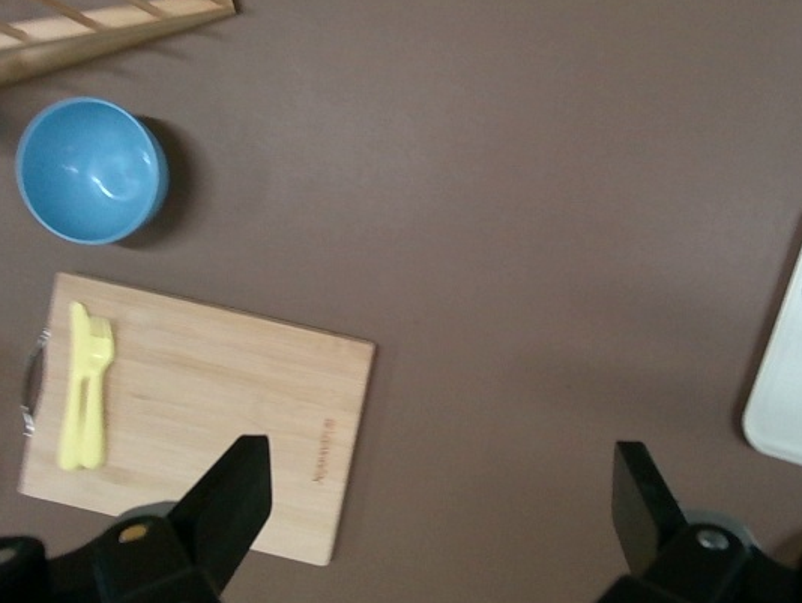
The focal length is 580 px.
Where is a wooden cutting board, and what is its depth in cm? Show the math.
Pixel: (202, 375)
Opposite edges: (42, 384), (351, 455)
Span in pixels = √((351 - 42)² + (455 - 384)²) = 317 px
Actual span ≈ 32.8 cm
Distance = focal length × actual span / span in pixels = 580 × 32.8 / 317 = 60.0 cm
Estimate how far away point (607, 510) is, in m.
0.600
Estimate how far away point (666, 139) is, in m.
0.575
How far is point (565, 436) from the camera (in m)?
0.596
